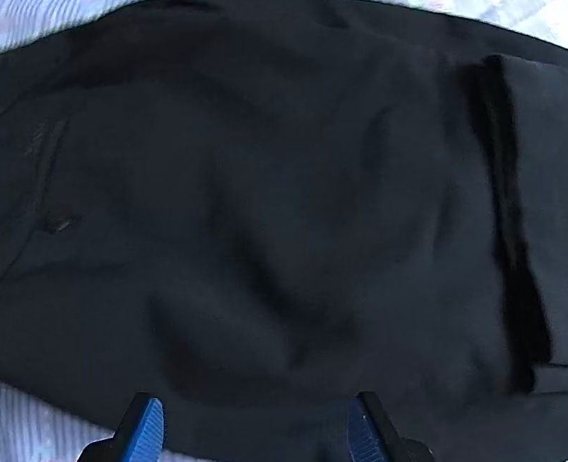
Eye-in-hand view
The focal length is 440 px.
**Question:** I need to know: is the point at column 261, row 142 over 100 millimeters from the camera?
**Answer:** yep

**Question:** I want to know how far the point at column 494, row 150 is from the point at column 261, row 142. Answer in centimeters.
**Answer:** ~12.6 centimeters

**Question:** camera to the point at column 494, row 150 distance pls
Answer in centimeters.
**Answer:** Approximately 21.8 centimeters.

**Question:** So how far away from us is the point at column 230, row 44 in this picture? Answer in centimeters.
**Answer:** Close to 23.8 centimeters.

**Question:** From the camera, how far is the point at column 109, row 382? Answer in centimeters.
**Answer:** Roughly 19.3 centimeters from the viewpoint.

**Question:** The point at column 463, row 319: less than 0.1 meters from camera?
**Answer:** nope

